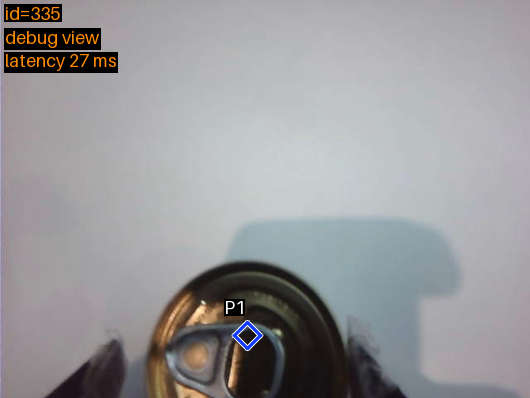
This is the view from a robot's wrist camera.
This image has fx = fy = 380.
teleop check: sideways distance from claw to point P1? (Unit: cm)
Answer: 0.3 to the right
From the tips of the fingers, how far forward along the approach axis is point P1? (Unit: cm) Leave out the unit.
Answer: 0.6
